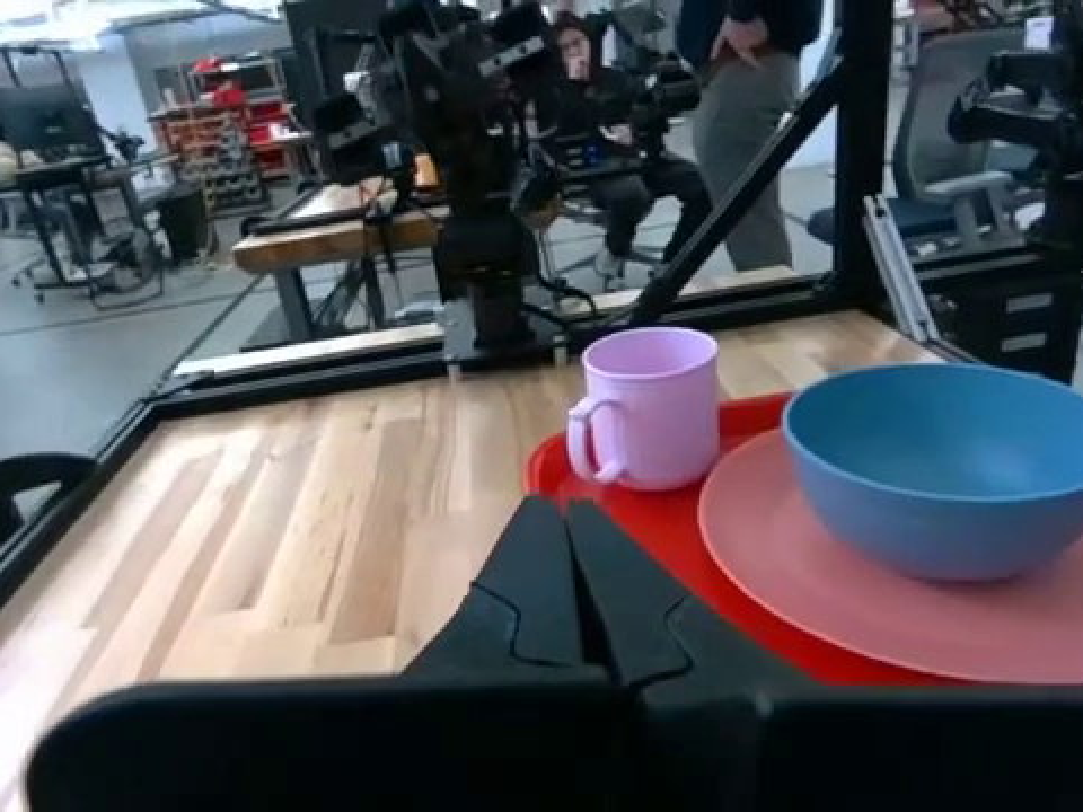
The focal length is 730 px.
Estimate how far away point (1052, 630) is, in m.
0.323
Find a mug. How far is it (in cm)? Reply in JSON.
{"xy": [650, 407], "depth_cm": 44.5}
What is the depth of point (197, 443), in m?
0.682
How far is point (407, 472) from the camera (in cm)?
57.0
